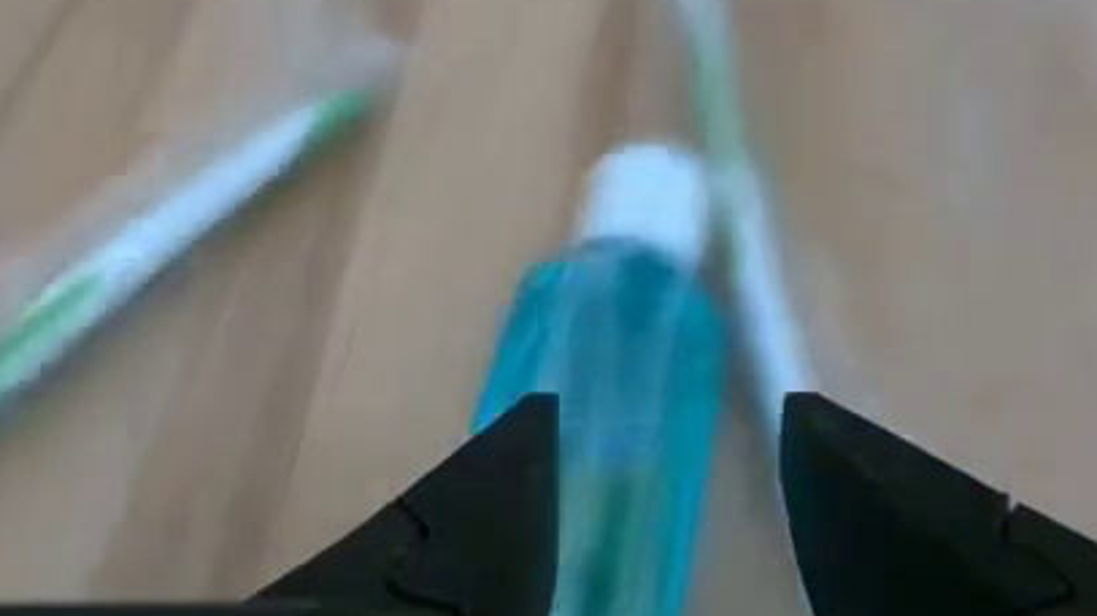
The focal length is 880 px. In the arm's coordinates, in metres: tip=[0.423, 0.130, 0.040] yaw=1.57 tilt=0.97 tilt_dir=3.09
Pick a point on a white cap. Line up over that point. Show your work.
White cap: at (649, 203)
Where the gripper would land: (648, 488)
Gap right in the image ≈ 0.002 m
Gap up in the image ≈ 0.051 m
Image right, in the arm's axes = (cos(yaw), sin(yaw)) = (cos(1.57), sin(1.57)) = (0.001, 1.000)
Image up, in the arm's axes = (-sin(yaw), cos(yaw)) = (-1.000, 0.001)
Move = gap right × image right + gap up × image up = 0.002 × (0.001, 1.000) + 0.051 × (-1.000, 0.001) = (-0.051, 0.002) m
Target = tip + move = (0.423, 0.130) + (-0.051, 0.002) = (0.372, 0.132) m
Length of the move = √((-0.051)² + 0.002²) = 0.051 m
Lined up before the move (within 0.02 m)? 0.051 ≥ 0.02, so no
